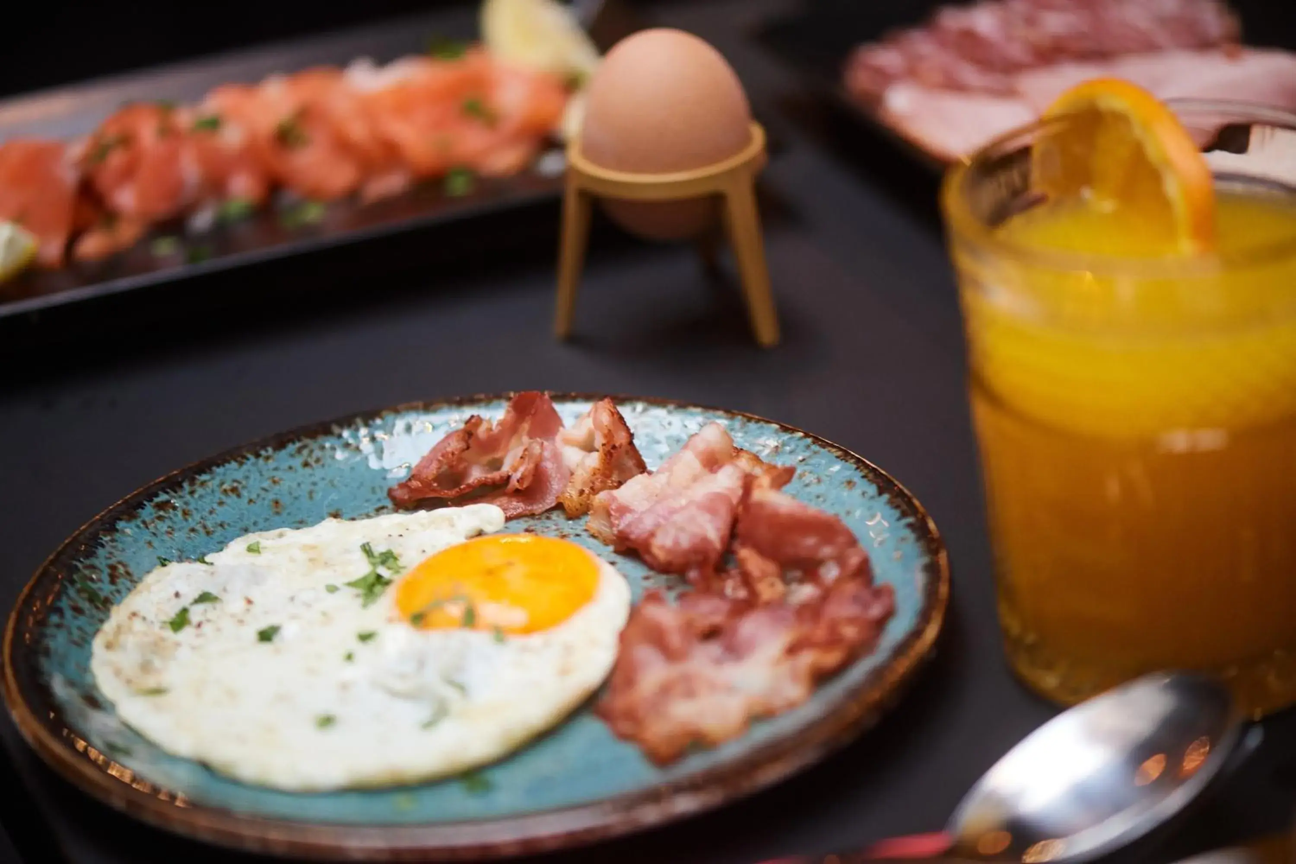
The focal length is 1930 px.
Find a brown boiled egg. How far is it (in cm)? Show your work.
Location: (664, 122)
Opposite edges: (659, 239), (666, 29)
Size in pixels = sqrt((666 - 659)^2 + (239 - 29)^2) = 210 px
Actual size ≈ 6.0 cm
Distance = focal length * actual size / size in pixels = 1930 * 6.0 / 210 = 55.1 cm
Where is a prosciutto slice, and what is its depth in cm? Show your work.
Location: (683, 504)
Opposite edges: (613, 545), (789, 468)
Size in pixels = sqrt((789 - 613)^2 + (545 - 468)^2) = 192 px
Actual size ≈ 4.6 cm
Distance = focal length * actual size / size in pixels = 1930 * 4.6 / 192 = 46.2 cm
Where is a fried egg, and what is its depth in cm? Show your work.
Location: (363, 648)
Opposite edges: (95, 679), (624, 621)
Size in pixels = sqrt((624 - 95)^2 + (679 - 621)^2) = 532 px
Actual size ≈ 11.8 cm
Distance = focal length * actual size / size in pixels = 1930 * 11.8 / 532 = 42.8 cm
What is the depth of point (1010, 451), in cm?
40.5
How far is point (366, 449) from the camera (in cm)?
50.6
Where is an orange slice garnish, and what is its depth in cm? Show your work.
Location: (1128, 162)
Opposite edges: (1049, 106), (1213, 224)
Size in pixels = sqrt((1213 - 1049)^2 + (224 - 106)^2) = 202 px
Actual size ≈ 4.2 cm
Distance = focal length * actual size / size in pixels = 1930 * 4.2 / 202 = 40.1 cm
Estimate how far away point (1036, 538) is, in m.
0.41
